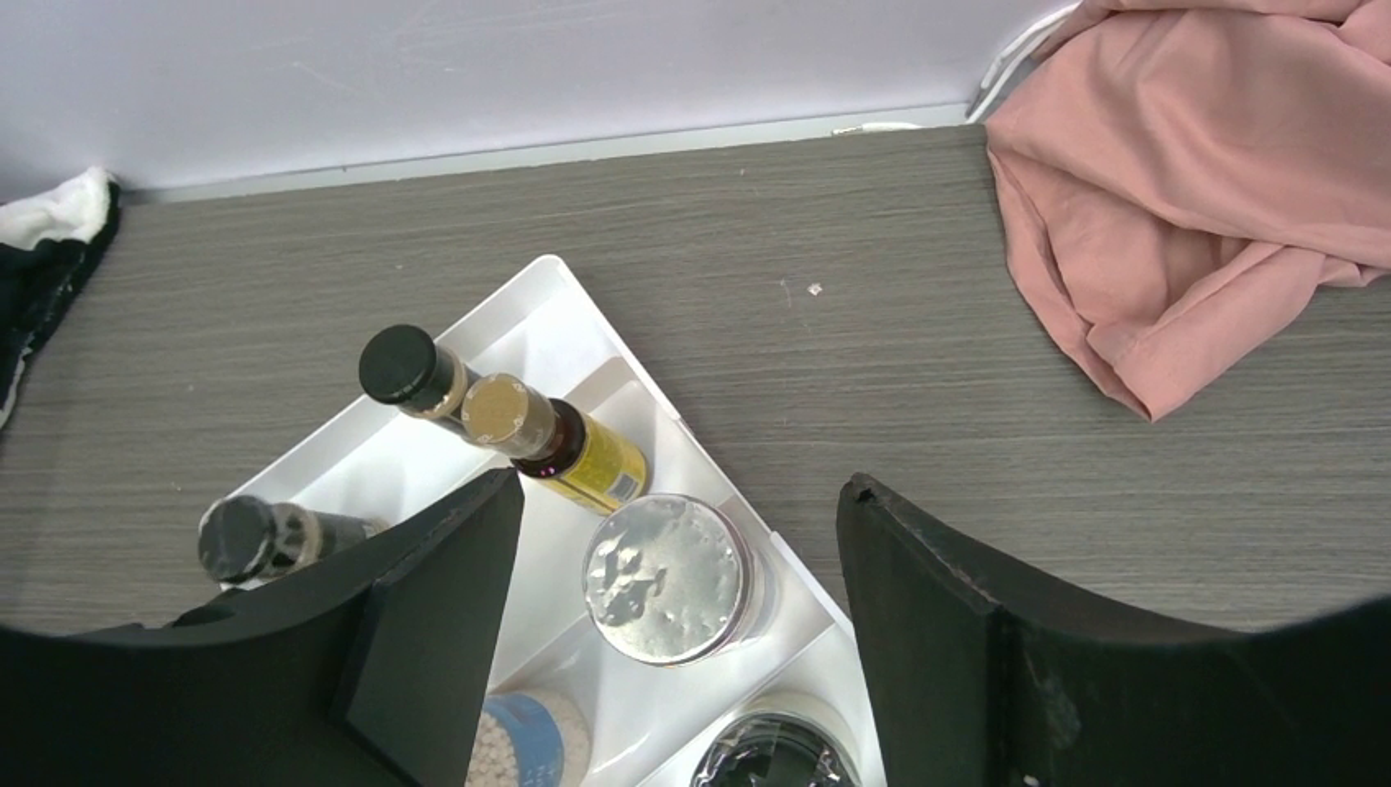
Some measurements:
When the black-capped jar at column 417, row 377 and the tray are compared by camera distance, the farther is the tray.
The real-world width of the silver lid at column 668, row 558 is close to 2 inches.
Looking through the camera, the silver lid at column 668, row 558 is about 9 inches away.
